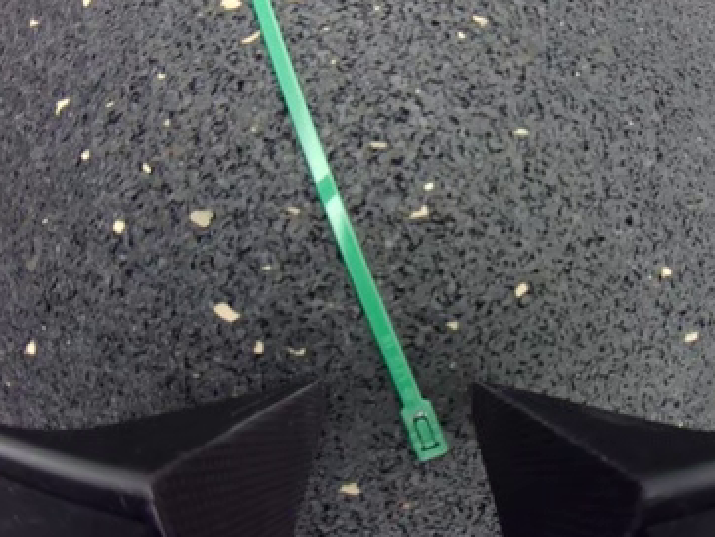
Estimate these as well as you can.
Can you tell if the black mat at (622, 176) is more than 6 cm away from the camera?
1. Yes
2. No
1.
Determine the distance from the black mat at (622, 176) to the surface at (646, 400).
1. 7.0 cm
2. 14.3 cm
1.
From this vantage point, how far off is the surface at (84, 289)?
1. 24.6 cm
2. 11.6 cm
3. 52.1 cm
2.
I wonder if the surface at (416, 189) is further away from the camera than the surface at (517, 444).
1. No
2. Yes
2.
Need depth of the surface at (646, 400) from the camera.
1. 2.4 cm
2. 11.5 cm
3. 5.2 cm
2.
